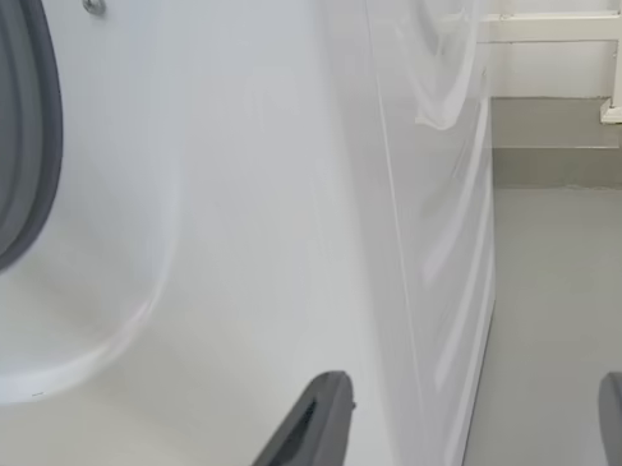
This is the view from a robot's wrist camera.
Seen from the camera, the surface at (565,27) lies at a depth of 89 centimeters.
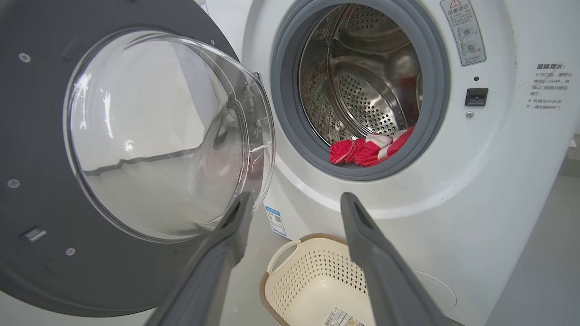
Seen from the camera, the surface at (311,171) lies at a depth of 52 centimeters.
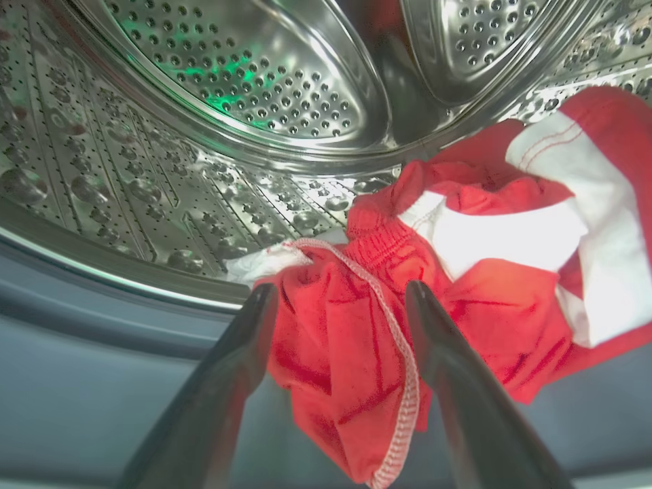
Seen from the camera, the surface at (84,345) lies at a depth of 15 centimeters.
